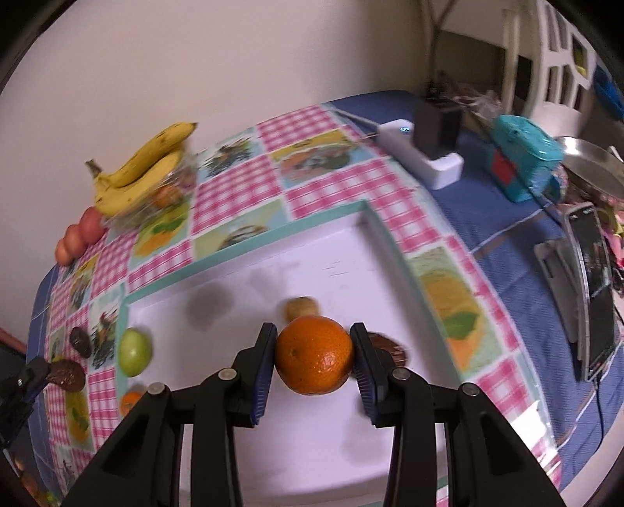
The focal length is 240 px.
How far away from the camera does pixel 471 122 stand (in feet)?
0.930

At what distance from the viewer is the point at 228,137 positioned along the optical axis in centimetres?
38.5

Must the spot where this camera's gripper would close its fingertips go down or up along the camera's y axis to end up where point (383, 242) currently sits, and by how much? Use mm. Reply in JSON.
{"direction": "up", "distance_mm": 58}

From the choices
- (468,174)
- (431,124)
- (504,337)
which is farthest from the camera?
(468,174)

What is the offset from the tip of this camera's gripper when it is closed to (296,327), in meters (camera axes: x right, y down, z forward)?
(-0.008, -0.010, -0.025)

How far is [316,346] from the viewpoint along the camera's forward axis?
0.095 m

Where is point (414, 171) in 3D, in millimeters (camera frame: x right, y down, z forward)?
(119, -110, 240)

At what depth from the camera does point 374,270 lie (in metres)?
0.194

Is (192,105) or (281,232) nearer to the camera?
(281,232)

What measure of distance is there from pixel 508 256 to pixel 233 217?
291 mm

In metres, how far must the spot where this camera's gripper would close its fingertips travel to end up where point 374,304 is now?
0.071

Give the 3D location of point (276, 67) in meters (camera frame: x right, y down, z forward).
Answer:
(-0.061, -0.355, 0.309)

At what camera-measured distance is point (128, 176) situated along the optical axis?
275 millimetres

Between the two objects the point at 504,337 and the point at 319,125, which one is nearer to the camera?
the point at 504,337

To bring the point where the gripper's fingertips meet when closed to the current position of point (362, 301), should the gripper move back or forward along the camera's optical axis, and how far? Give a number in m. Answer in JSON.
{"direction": "forward", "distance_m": 0.055}

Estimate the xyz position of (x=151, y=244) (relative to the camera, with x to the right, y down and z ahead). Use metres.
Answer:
(-0.222, -0.032, 0.278)

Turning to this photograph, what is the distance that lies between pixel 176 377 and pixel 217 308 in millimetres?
80

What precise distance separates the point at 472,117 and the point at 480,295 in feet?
1.135

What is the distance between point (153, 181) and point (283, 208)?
20.6 centimetres

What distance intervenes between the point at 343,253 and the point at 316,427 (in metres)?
0.144

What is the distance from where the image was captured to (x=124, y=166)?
268 millimetres

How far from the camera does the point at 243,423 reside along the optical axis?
0.212ft

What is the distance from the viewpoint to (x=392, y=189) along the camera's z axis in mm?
228

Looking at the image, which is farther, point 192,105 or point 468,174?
point 192,105

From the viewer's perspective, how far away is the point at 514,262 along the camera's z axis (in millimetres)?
163

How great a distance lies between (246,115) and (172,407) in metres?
0.457

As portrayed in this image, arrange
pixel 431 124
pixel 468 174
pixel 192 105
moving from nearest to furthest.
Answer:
pixel 431 124 → pixel 468 174 → pixel 192 105
